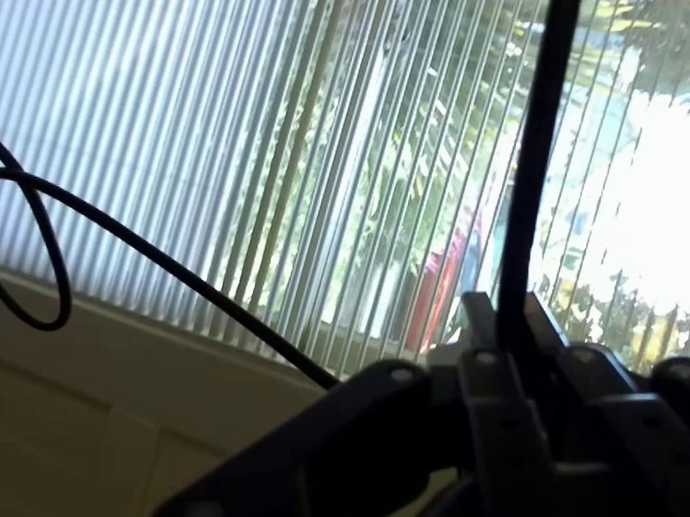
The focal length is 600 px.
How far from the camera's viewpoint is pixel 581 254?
0.66m

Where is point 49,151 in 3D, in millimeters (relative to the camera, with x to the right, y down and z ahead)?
(-404, -148, 868)

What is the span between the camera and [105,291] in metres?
0.82

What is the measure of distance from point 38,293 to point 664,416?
86.8cm

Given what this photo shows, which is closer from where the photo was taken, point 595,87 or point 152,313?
point 595,87

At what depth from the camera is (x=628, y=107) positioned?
2.170 feet

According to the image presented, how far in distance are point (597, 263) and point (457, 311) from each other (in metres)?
0.17

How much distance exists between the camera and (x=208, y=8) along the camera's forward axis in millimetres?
810

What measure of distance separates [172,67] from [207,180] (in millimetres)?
165

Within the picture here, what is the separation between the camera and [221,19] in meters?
0.80

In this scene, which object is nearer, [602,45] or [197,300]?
[602,45]

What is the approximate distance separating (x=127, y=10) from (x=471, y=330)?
2.783 feet

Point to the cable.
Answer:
(543, 104)

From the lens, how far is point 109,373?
2.616ft

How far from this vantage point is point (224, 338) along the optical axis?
767mm

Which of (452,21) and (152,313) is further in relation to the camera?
(152,313)

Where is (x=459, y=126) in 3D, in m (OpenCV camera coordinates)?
(0.135, -0.156, 0.701)

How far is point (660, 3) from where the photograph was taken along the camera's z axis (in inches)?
25.83
